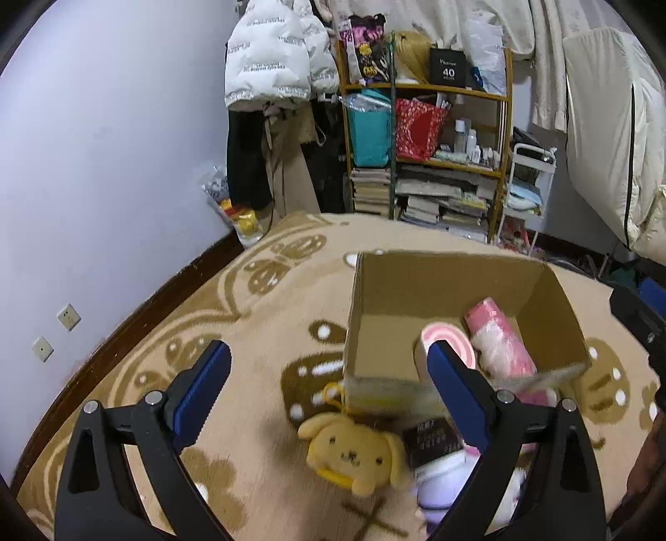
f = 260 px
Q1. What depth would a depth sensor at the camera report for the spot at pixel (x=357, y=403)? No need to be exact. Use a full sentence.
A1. The distance between the lens and the spot at pixel (x=357, y=403) is 8 inches.

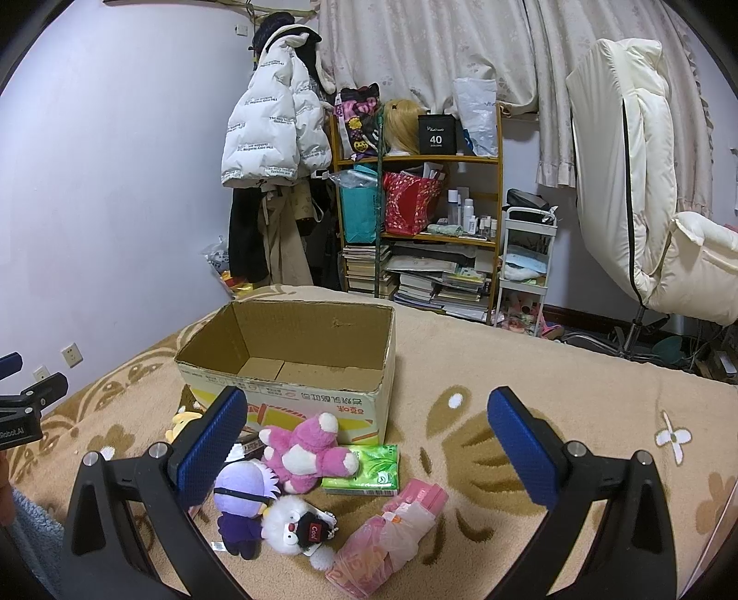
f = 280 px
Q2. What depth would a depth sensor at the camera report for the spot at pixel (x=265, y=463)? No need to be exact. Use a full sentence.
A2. The distance between the lens and the spot at pixel (x=265, y=463) is 10 inches.

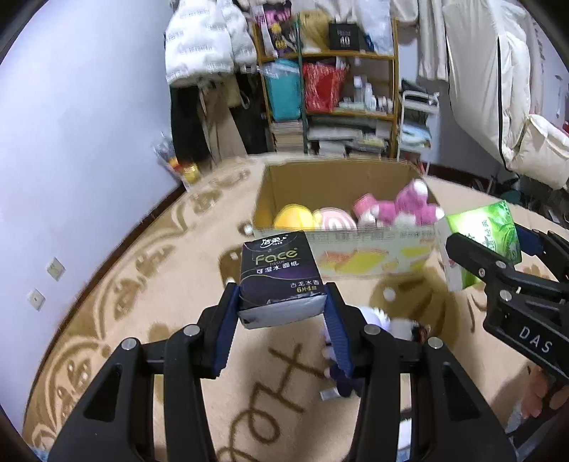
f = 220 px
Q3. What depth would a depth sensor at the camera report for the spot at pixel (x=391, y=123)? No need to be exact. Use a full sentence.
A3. The distance between the lens and the spot at pixel (x=391, y=123) is 37 inches.

